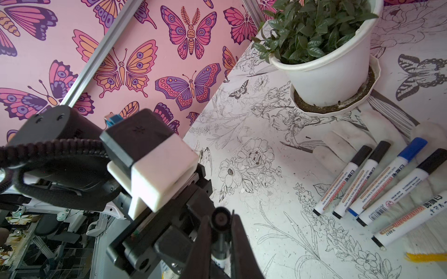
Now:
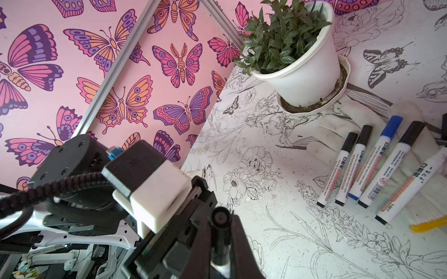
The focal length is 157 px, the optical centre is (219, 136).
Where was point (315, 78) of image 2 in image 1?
[340, 78]
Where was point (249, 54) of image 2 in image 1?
[271, 36]
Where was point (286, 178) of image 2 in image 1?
[285, 178]
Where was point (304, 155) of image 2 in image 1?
[308, 158]
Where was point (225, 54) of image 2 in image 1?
[240, 29]
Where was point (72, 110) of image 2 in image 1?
[67, 66]
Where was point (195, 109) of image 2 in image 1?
[199, 86]
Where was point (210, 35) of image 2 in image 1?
[227, 4]
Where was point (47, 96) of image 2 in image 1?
[39, 46]
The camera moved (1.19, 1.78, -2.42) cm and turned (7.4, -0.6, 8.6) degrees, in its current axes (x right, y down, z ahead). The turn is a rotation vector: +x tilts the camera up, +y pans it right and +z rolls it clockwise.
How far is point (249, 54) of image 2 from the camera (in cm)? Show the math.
In image 1: (271, 36)
Lens distortion: small, but non-square pixels can throw off triangulation
Estimated depth ≈ 33.8 cm
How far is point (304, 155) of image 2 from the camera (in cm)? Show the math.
In image 1: (308, 158)
Lens distortion: small
Without the rotation = (308, 158) rotated by (-7.4, 0.6, -8.6) degrees = (316, 165)
Shift in x = 316 − 304 = 12 px
Pixels from centre = 316 − 219 = 97 px
Depth = (focal length × move right − pixels from centre × move ahead) ÷ shift = (157 × 1.19 − 97 × (-2.42)) ÷ 12 = (186.83 − (-234.74)) ÷ 12 = 421.57 ÷ 12 = 35.1 cm
